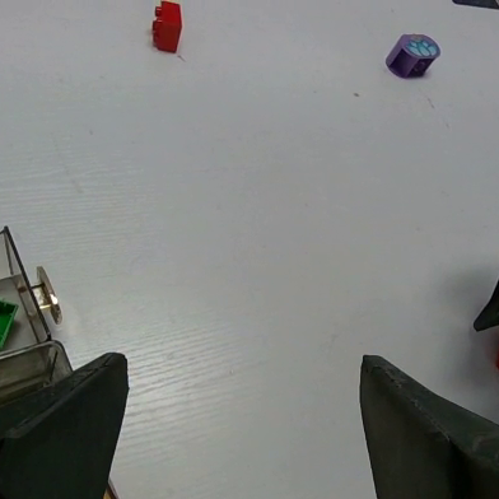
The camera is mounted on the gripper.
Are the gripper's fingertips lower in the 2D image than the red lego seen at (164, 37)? yes
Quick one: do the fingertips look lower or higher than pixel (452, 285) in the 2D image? lower
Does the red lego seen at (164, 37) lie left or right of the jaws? left
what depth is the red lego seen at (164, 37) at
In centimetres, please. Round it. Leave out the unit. 49
